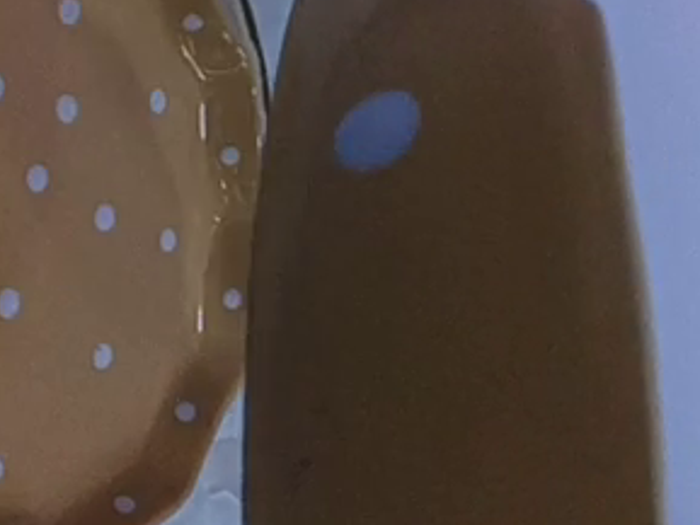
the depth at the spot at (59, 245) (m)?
Approx. 0.227 meters.
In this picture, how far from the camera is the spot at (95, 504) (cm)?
Approx. 24.1 centimeters.
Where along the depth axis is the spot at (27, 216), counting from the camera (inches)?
Approx. 8.5 inches.
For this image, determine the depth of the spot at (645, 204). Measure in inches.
Approx. 17.5 inches.
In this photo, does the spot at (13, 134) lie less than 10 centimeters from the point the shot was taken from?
No.
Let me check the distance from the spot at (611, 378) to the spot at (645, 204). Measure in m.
Approx. 0.404 meters.
